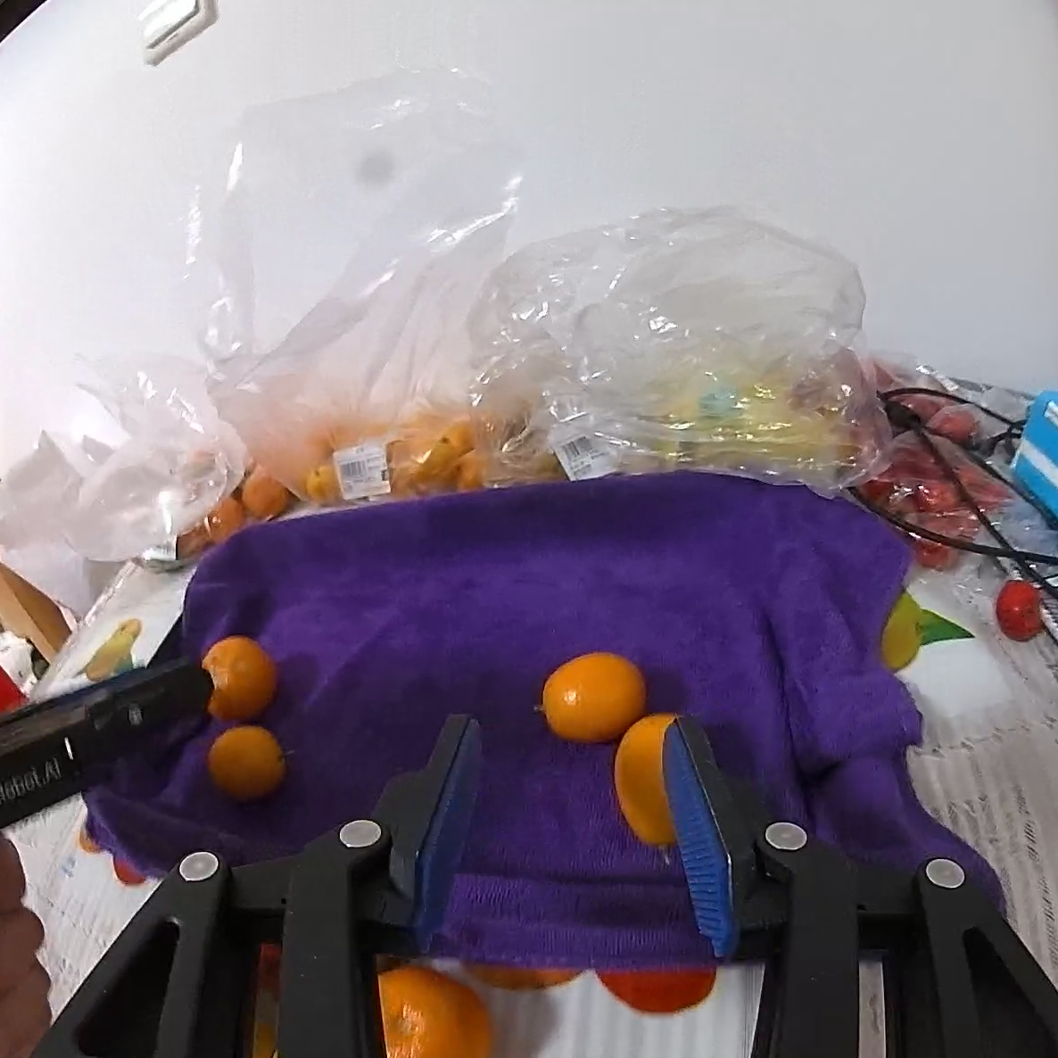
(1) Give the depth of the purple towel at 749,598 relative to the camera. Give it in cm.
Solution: In this image, the depth of the purple towel at 749,598 is roughly 23.3 cm.
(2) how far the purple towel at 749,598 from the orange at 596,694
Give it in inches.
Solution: A string stretched from the purple towel at 749,598 to the orange at 596,694 would measure 3.6 in.
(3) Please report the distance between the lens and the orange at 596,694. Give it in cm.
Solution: Relative to the camera, the orange at 596,694 sits at a depth of 18.4 cm.
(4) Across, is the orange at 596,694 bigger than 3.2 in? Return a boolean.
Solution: false
